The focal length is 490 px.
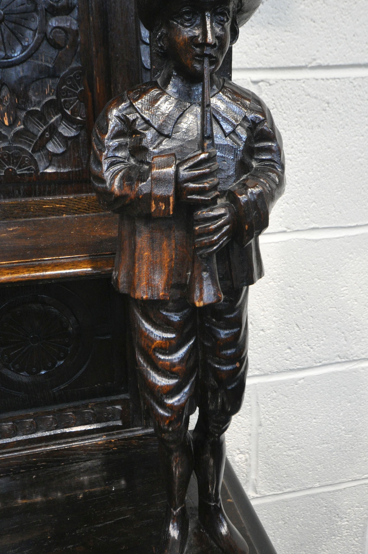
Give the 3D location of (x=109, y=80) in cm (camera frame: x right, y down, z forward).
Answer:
(-11, -28, 68)

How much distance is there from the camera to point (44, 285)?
767 millimetres

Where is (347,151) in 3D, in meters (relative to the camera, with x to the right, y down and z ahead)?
(0.26, -0.20, 0.79)

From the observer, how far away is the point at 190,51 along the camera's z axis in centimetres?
45

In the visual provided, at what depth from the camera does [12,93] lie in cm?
66

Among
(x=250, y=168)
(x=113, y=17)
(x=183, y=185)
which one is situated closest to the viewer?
(x=183, y=185)

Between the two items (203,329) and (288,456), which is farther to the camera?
(288,456)

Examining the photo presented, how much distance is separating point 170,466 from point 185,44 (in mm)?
437

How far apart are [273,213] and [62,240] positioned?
346 millimetres

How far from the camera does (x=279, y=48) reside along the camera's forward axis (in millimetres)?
721

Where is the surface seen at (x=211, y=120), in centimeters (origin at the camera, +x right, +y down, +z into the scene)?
(3, -15, 46)

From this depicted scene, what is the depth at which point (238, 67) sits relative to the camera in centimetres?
72

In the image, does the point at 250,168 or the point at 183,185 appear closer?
the point at 183,185

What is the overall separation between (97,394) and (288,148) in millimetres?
514

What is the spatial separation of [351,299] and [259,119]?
483mm

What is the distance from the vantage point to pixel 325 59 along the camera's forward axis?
2.43 feet

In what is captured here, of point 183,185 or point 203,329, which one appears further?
point 203,329

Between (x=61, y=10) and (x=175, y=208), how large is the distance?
1.27ft

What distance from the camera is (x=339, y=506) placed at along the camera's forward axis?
1014 mm

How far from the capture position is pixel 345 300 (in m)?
0.88

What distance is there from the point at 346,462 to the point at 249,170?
72cm

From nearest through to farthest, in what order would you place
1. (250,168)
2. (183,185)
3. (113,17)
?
1. (183,185)
2. (250,168)
3. (113,17)

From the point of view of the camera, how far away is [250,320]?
33.7 inches
